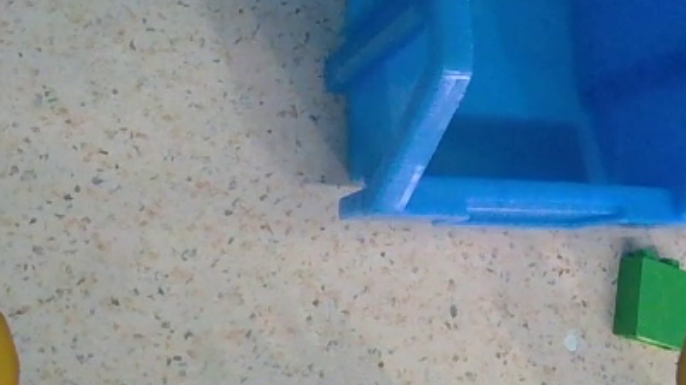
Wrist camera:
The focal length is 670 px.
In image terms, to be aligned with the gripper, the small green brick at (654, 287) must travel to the left.
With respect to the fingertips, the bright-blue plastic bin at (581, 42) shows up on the right side of the frame.
